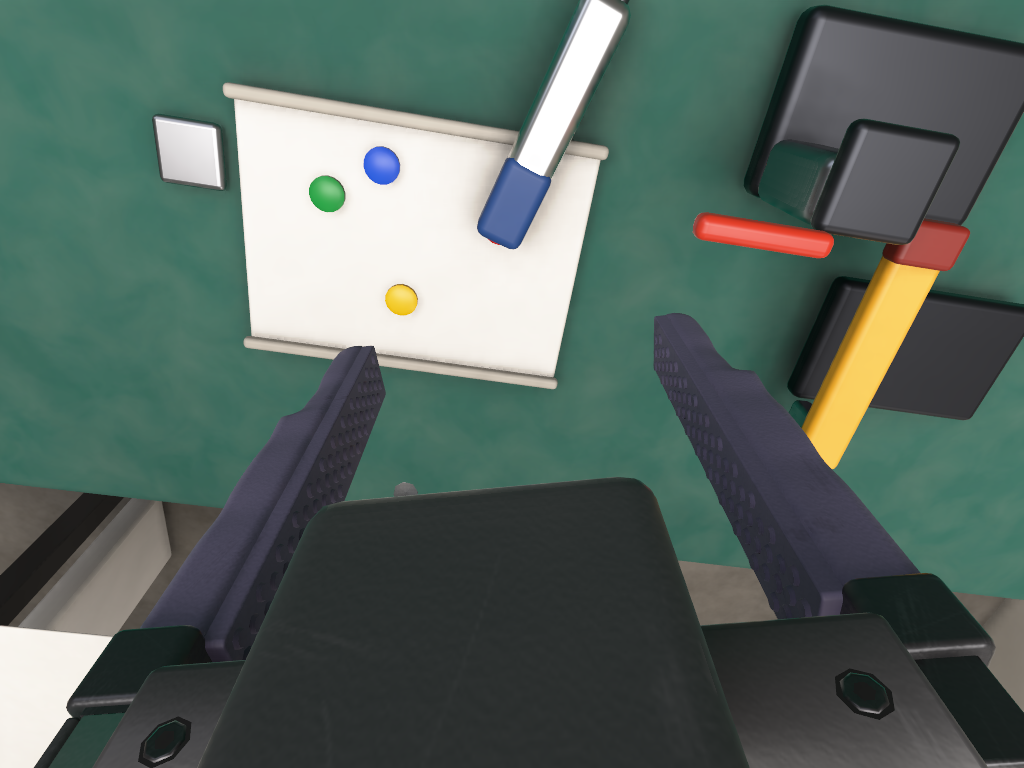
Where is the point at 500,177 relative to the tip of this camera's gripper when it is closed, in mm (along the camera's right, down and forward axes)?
(-8, -110, 156)

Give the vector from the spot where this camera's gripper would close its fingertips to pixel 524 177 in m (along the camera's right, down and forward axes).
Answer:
(0.006, -0.109, 0.154)

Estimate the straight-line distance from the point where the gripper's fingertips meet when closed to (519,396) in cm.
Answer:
27.0

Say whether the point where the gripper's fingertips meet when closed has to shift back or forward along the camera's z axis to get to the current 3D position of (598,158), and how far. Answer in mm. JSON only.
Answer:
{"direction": "forward", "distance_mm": 171}

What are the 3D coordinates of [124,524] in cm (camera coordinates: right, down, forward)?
(-90.3, 32.7, 132.3)

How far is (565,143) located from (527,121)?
2.4 cm

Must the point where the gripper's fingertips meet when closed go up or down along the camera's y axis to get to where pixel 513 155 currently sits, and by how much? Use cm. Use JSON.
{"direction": "up", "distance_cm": 12.1}

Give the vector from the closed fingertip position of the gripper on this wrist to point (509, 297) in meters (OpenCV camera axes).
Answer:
(-0.003, -0.051, 0.221)

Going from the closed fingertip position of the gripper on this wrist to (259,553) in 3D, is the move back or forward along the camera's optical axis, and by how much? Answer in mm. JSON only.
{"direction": "back", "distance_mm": 75}

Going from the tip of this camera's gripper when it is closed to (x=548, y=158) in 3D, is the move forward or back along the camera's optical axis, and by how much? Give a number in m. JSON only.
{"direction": "forward", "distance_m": 0.150}

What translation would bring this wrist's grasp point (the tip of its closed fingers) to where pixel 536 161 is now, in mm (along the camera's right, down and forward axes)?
(13, -117, 150)

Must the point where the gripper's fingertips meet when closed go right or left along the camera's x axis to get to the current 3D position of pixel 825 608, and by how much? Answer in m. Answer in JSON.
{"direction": "right", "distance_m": 0.041}

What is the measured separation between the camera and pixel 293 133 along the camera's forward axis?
33.9cm

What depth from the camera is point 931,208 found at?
344 millimetres

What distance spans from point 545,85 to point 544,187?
52mm

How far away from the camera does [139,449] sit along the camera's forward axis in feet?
1.517

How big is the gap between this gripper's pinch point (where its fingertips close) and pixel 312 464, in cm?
7.2

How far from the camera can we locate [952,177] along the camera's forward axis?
33.5 cm

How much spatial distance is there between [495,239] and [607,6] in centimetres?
13.0

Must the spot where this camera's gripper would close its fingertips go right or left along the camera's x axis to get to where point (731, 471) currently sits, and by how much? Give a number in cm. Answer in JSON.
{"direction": "right", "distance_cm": 3.9}
